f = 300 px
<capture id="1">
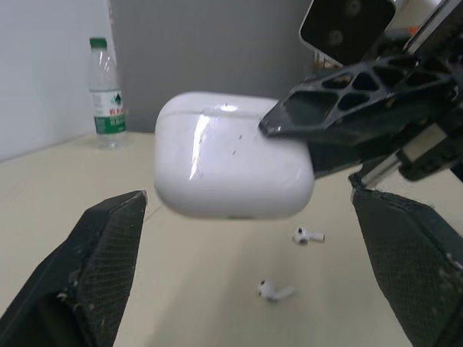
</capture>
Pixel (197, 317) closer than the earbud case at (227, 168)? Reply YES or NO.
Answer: NO
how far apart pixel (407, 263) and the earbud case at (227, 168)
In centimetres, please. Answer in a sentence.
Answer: The earbud case at (227, 168) lies at a distance from pixel (407, 263) of about 5.3 centimetres.
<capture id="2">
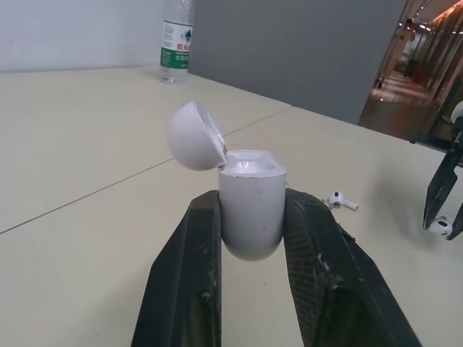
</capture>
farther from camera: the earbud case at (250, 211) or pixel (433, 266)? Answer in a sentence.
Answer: Ranking the earbud case at (250, 211) and pixel (433, 266) by depth, the farther comes out as pixel (433, 266).
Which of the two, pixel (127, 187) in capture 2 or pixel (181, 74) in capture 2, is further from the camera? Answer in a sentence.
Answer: Of the pair pixel (127, 187) in capture 2 and pixel (181, 74) in capture 2, the one farther out is pixel (181, 74) in capture 2.
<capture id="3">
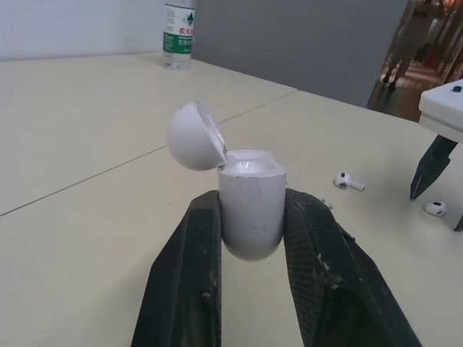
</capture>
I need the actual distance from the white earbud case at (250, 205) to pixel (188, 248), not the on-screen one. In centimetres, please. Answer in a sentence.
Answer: Measured in 3D, the distance from the white earbud case at (250, 205) to pixel (188, 248) is 2.2 centimetres.
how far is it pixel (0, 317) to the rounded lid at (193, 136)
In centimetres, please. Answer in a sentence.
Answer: The estimated distance from the rounded lid at (193, 136) to pixel (0, 317) is 14.4 centimetres.
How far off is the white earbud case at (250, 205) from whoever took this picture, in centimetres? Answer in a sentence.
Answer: Judging by eye, the white earbud case at (250, 205) is 8.1 centimetres from the camera.
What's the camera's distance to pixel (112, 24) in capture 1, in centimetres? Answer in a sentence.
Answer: In camera coordinates, pixel (112, 24) in capture 1 has a depth of 79.6 centimetres.
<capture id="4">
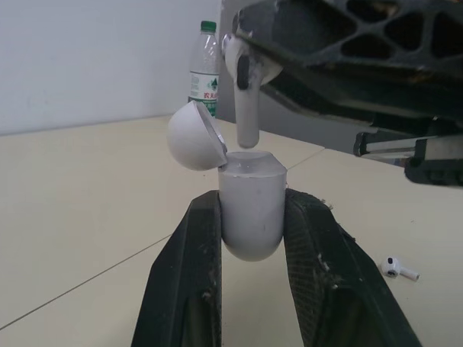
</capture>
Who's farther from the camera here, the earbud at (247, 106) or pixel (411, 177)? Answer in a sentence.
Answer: Seen from the camera, of the earbud at (247, 106) and pixel (411, 177) the further one is pixel (411, 177).
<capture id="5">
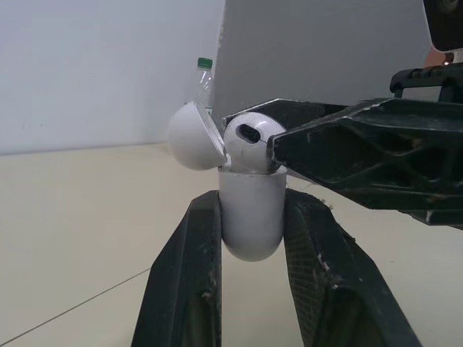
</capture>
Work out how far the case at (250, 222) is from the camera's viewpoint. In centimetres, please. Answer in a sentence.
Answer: The camera is separated from the case at (250, 222) by 8.2 centimetres.
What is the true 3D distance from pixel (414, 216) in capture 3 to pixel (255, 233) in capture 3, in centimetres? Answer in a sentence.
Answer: Measured in 3D, the distance from pixel (414, 216) in capture 3 to pixel (255, 233) in capture 3 is 26.0 centimetres.
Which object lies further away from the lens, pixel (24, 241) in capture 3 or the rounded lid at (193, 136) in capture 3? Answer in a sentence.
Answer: Of pixel (24, 241) in capture 3 and the rounded lid at (193, 136) in capture 3, the more remote from the camera is pixel (24, 241) in capture 3.
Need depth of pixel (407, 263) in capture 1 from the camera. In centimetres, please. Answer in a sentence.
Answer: The range from the camera to pixel (407, 263) in capture 1 is 7.2 centimetres.
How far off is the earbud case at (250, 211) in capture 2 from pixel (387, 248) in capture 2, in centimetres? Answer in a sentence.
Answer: The segment joining pixel (387, 248) in capture 2 and the earbud case at (250, 211) in capture 2 has a length of 23.7 centimetres.
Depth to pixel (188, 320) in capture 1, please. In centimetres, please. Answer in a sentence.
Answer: In camera coordinates, pixel (188, 320) in capture 1 has a depth of 21.6 centimetres.
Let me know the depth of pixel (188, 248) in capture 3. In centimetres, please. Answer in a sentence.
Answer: The camera's distance to pixel (188, 248) in capture 3 comes out to 6.7 centimetres.
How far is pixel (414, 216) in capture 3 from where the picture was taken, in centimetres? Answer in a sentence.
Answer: Seen from the camera, pixel (414, 216) in capture 3 lies at a depth of 28.4 centimetres.
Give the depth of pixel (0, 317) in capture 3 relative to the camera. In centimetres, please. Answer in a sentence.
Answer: Pixel (0, 317) in capture 3 appears at a camera distance of 14.5 centimetres.
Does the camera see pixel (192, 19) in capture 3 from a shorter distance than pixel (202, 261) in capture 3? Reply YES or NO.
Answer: NO
